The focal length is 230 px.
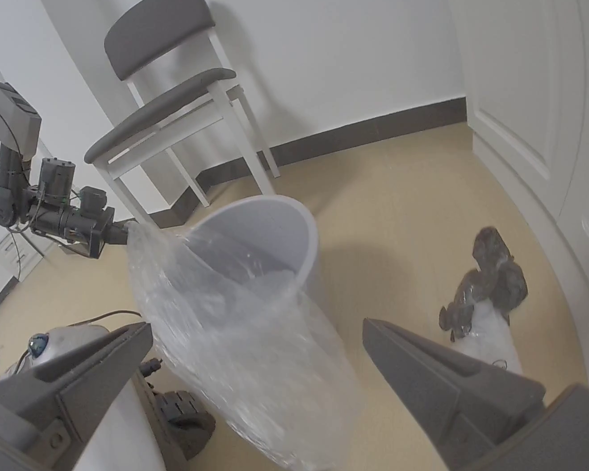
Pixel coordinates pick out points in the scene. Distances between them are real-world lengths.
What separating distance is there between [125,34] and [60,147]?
0.599m

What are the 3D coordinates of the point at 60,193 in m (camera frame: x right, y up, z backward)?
(-0.349, 0.055, -0.233)

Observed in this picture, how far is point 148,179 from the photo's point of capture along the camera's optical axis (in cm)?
74.9

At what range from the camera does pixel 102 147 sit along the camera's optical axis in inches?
14.14

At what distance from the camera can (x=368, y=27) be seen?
54.5 centimetres

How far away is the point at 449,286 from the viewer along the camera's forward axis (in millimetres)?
384

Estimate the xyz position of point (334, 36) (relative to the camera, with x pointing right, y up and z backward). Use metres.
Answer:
(0.155, 0.622, -0.581)

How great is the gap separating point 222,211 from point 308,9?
0.703 meters

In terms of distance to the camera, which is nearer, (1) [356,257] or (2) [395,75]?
(1) [356,257]

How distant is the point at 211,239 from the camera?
369 millimetres

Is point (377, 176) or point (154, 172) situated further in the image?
point (154, 172)

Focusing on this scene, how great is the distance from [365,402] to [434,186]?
519mm

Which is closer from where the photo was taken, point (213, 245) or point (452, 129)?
point (213, 245)

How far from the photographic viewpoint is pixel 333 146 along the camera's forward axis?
0.864 m

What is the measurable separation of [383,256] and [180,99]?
507 mm

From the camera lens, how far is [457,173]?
0.561 m

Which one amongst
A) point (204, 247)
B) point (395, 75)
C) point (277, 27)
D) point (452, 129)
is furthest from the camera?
point (452, 129)

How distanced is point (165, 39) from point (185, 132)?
0.442 metres

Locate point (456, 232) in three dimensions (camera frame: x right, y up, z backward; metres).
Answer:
(0.346, -0.001, -0.450)

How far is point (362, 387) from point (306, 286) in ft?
0.775

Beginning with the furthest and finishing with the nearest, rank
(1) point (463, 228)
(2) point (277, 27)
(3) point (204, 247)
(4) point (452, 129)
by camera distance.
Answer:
1. (4) point (452, 129)
2. (2) point (277, 27)
3. (1) point (463, 228)
4. (3) point (204, 247)

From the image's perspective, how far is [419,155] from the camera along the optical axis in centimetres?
67.8

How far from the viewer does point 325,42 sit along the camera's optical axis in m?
0.597
